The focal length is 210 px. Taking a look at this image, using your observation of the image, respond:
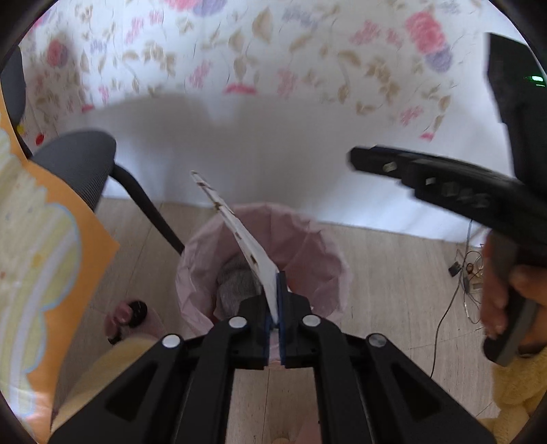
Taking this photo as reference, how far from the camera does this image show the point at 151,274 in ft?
1.818

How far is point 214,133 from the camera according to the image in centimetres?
48.1

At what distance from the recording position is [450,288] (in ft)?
2.095

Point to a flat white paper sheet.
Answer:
(239, 232)

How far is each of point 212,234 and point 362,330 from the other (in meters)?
0.506

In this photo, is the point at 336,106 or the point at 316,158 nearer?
the point at 336,106

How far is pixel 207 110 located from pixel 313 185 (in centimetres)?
36.2

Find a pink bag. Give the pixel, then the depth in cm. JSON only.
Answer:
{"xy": [308, 249], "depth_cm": 39.8}

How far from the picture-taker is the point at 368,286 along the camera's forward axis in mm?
622

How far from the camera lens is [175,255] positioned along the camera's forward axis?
1.972ft

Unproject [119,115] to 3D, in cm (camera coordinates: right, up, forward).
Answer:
(-43.3, 32.7, 40.9)

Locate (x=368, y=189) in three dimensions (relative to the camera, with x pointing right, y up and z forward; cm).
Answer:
(29.2, 12.8, 58.8)

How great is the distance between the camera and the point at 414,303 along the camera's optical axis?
0.595m

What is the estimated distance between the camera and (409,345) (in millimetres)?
509

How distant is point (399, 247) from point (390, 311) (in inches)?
10.71

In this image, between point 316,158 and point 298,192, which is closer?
point 316,158

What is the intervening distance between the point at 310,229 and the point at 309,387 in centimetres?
42.0

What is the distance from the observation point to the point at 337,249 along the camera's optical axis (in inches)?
13.69

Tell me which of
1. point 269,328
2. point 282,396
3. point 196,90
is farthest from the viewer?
point 282,396
